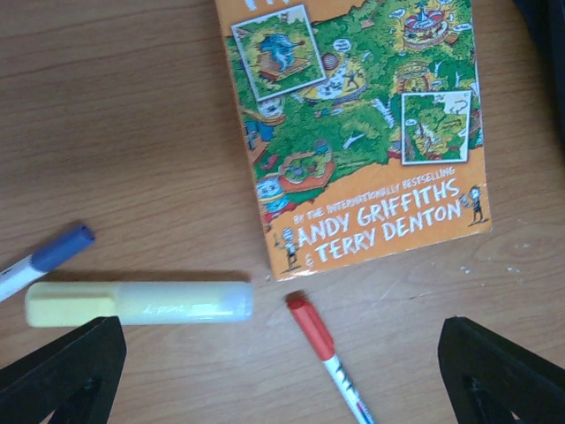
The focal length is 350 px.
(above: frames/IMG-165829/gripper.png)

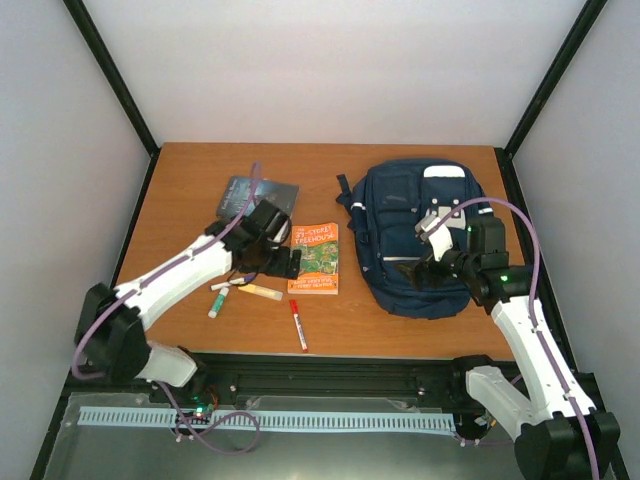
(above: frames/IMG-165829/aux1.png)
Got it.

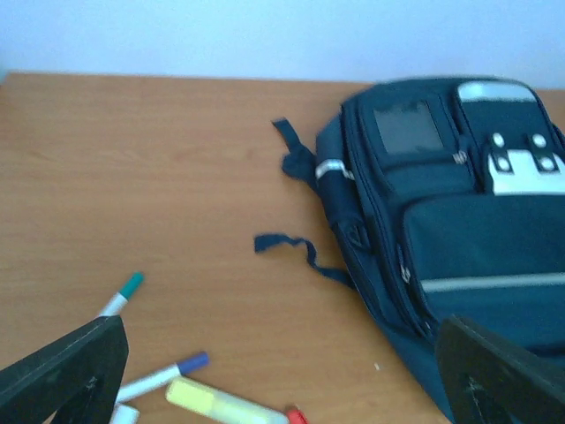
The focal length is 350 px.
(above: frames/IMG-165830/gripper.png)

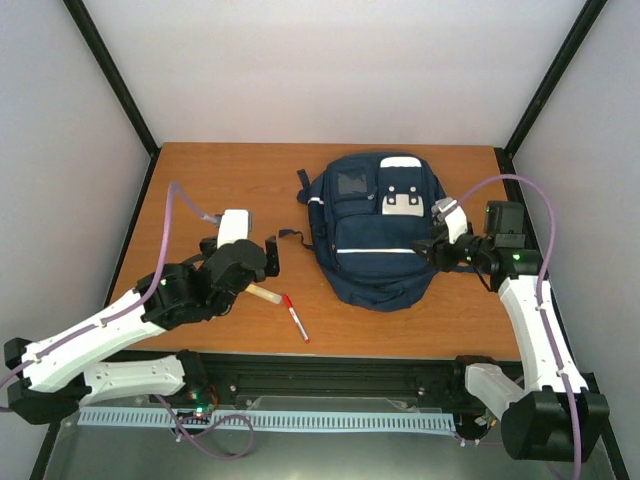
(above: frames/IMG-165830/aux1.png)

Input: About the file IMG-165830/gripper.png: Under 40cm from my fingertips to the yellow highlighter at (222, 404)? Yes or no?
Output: Yes.
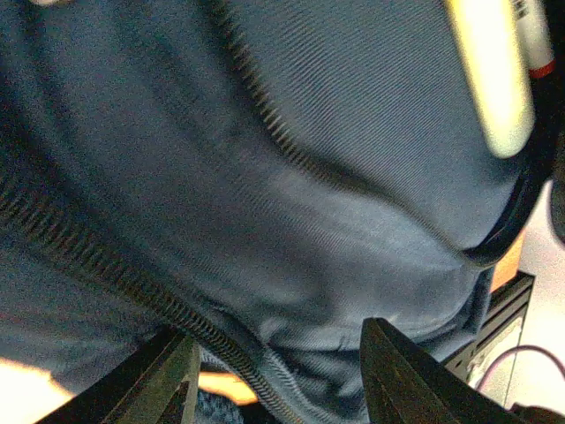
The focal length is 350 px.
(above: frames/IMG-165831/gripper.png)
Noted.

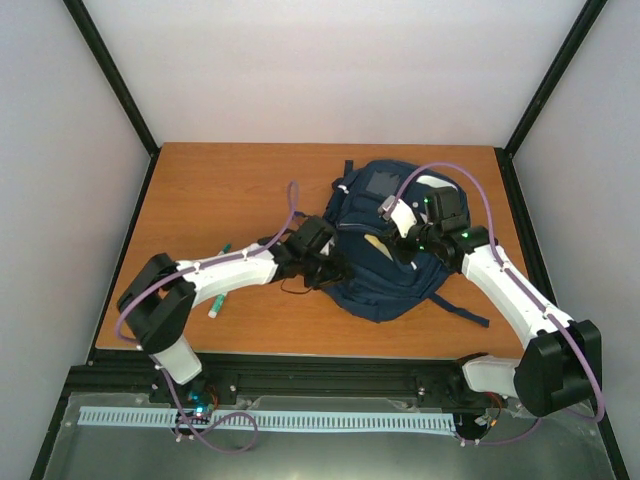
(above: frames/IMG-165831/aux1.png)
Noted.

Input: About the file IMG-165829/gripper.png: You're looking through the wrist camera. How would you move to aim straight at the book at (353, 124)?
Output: 3.8cm to the right and 3.8cm up.
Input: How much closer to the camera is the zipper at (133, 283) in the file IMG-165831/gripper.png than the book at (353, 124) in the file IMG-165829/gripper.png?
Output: 10.4cm.
